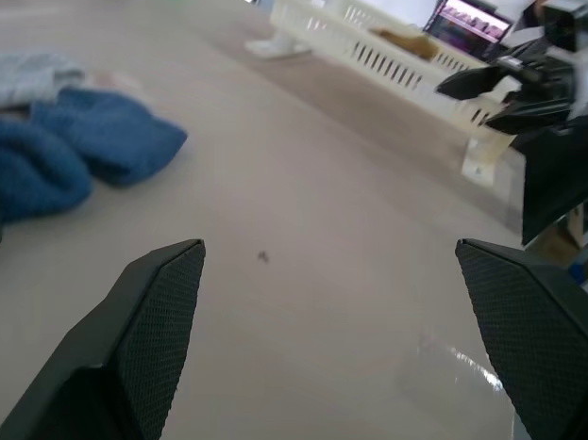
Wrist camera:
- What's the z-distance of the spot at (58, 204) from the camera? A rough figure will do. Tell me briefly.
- About 0.20 metres.
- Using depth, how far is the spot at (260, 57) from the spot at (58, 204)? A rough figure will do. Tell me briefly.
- Roughly 0.41 metres in a straight line.
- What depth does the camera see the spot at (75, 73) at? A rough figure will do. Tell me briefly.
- It's roughly 0.30 metres from the lens.
